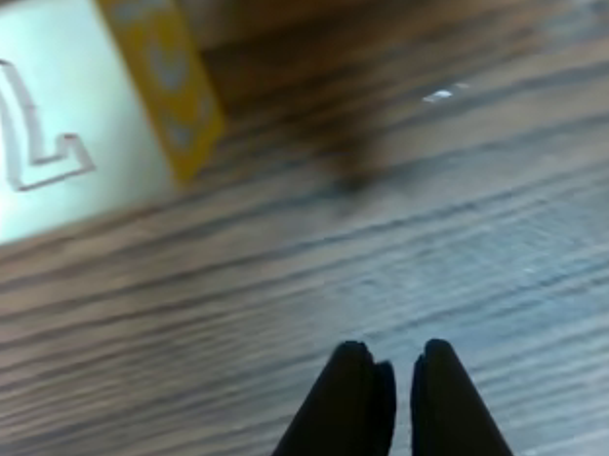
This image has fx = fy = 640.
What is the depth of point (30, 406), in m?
0.136
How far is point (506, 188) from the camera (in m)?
0.119
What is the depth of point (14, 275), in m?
0.123
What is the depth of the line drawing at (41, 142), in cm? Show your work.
Real size ≈ 1.4 cm
Edges: (20, 75), (53, 181)
Size in pixels = √((53 - 20)² + (181 - 75)²) = 111 px
Distance from the camera = focal length · real size / size in pixels = 640 · 1.4 / 111 = 8.1 cm
